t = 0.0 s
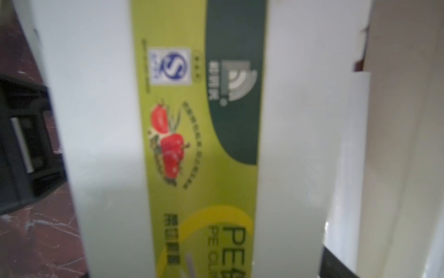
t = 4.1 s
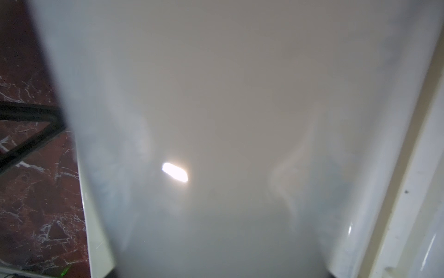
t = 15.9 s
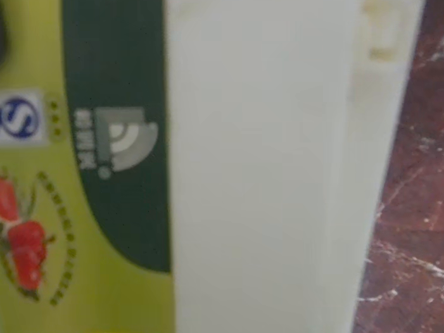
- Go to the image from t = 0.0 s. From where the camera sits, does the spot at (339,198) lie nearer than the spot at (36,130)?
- no
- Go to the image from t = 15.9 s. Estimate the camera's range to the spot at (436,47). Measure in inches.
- 5.5 inches or so.
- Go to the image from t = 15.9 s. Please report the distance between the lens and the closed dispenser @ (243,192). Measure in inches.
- That's 2.5 inches.
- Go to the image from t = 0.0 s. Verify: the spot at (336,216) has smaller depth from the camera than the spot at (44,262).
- yes
